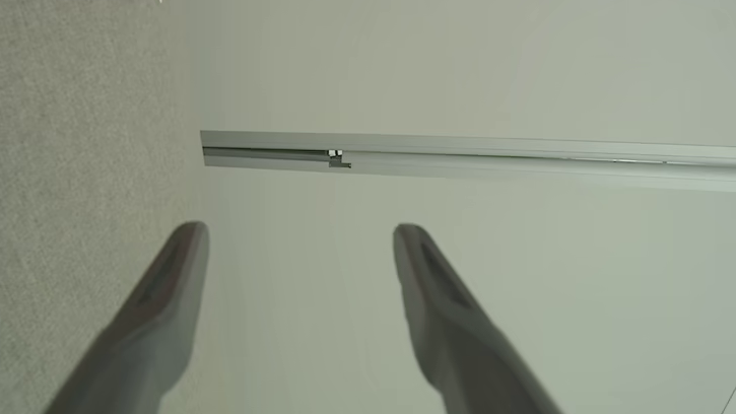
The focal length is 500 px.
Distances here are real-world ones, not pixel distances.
[INFO] Distance (the spot at <309, 321>, the spot at <80, 38>): 30.7 inches
[INFO] camera range to the spot at <506, 74>: 28.6 inches
[INFO] the spot at <80, 38> z distance from camera: 8.7 inches
[INFO] the spot at <651, 355> or the spot at <132, 260> nearer camera: the spot at <132, 260>
[INFO] the spot at <576, 331> depth from viewpoint: 37.6 inches
[INFO] lens-to-spot at <629, 217> distance: 33.1 inches
[INFO] 3D distance between the spot at <576, 331> and the spot at <132, 260>: 34.3 inches
[INFO] Euclidean distance the spot at <506, 74> to the spot at <651, 355>: 24.8 inches
